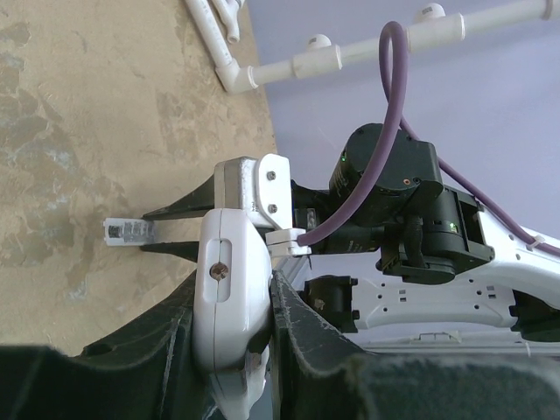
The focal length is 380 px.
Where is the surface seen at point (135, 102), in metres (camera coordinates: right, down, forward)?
(-0.144, -0.106, 0.366)

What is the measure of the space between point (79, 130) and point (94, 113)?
2.6cm

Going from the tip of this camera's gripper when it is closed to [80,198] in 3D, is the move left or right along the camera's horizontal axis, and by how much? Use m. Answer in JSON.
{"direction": "left", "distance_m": 0.142}

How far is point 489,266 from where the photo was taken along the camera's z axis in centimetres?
34.7

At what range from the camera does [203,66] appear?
20.37 inches

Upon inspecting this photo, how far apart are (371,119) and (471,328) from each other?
0.495m

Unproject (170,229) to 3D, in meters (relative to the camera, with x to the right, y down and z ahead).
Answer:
(-0.115, 0.021, 0.388)

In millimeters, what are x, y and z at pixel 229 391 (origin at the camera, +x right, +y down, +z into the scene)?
(-14, 50, 102)

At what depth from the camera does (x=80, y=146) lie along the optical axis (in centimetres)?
29.5

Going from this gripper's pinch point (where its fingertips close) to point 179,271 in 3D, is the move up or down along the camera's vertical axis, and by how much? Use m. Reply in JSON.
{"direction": "down", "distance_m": 0.041}

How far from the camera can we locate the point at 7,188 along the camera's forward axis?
9.18 inches

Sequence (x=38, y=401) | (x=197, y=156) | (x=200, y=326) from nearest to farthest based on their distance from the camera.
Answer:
1. (x=38, y=401)
2. (x=200, y=326)
3. (x=197, y=156)

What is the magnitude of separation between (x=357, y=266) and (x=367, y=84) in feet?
1.274

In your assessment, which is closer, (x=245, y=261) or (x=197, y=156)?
(x=245, y=261)

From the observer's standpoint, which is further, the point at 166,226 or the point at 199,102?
the point at 199,102

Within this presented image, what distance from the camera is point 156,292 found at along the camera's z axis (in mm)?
358

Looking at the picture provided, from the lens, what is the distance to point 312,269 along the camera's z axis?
2.914 feet

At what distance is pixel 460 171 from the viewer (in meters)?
0.759

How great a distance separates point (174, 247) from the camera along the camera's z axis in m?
0.317

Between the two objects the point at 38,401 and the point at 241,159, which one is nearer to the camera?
the point at 38,401

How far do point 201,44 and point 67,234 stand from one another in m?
0.354

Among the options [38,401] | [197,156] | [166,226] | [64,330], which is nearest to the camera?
[38,401]

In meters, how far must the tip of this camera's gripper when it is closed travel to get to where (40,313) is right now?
0.180

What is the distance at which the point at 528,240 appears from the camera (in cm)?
37.1

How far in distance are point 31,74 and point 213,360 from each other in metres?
0.269

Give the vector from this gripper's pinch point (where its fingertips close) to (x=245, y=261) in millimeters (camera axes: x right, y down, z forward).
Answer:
(6, -12, -45)

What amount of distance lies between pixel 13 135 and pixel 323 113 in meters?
0.637
